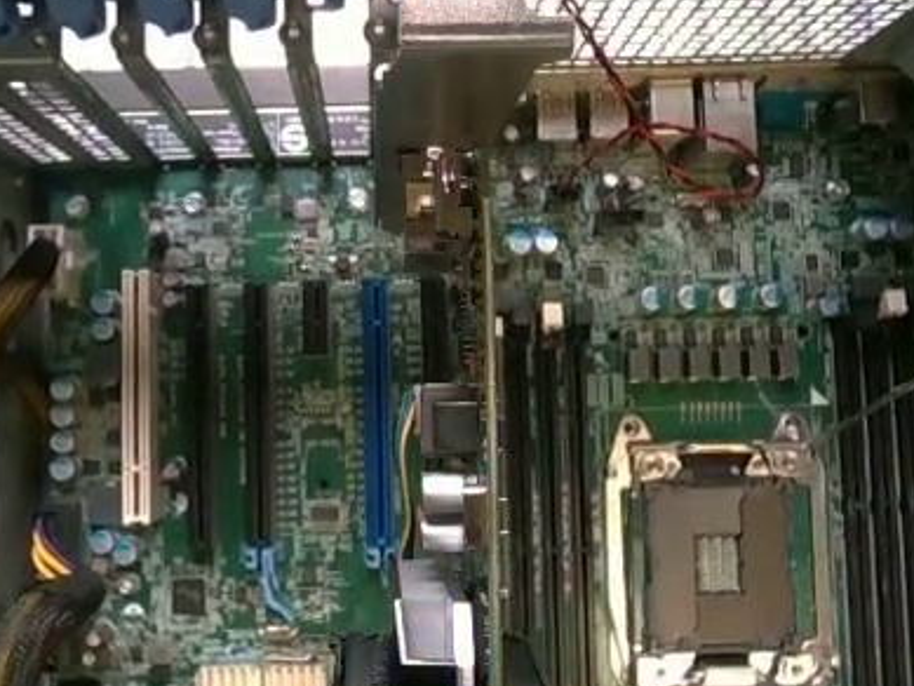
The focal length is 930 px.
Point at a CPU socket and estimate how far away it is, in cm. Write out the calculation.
Position in the image: (717, 555)
Edges: (612, 565), (825, 565)
Span in pixels = 825 − 612 = 213 px
Physical span ≈ 7.4 cm
Distance from the camera = focal length × physical span ÷ span in pixels = 930 × 7.4 ÷ 213 = 32.3 cm
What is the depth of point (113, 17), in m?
0.223
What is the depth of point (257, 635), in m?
0.318
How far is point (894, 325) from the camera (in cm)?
31.6
